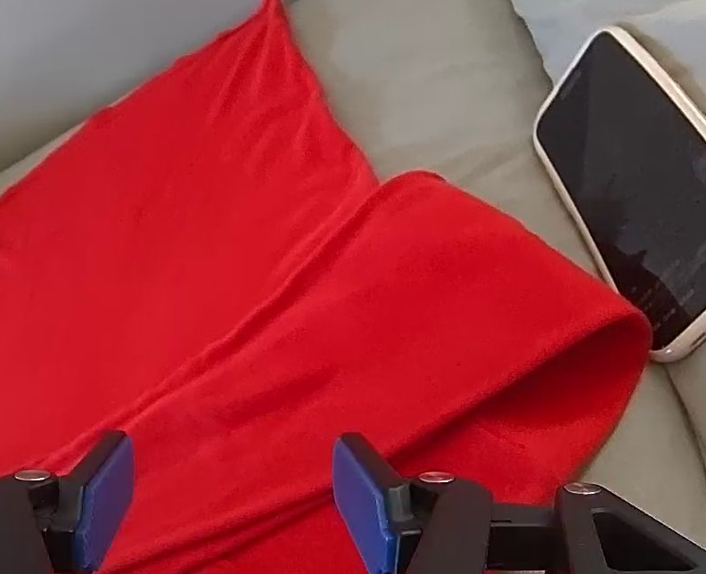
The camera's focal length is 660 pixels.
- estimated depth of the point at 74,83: 63.1 cm.
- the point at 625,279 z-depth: 27.2 cm.
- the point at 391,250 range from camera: 29.7 cm.
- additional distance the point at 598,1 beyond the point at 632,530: 23.9 cm.
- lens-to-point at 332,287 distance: 30.8 cm.
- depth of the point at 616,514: 8.8 cm.
